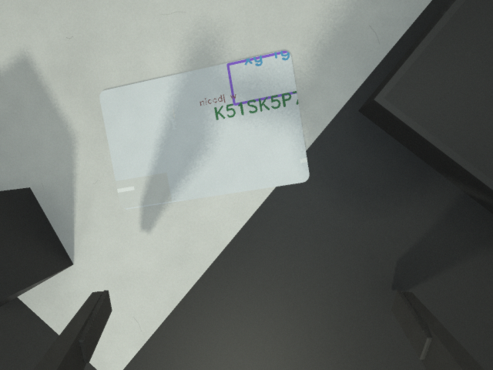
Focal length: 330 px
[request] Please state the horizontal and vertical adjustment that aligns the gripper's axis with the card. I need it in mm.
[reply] left 19, then up 55
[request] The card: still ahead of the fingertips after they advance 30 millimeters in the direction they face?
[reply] yes
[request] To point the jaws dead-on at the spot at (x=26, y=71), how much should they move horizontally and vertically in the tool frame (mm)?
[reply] left 103, then up 77
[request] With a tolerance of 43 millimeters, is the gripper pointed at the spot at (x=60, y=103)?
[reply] no
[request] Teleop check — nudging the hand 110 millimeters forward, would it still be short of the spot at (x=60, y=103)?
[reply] no
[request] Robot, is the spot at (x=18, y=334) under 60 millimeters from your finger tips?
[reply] no
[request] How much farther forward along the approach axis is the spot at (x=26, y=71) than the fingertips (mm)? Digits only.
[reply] 67
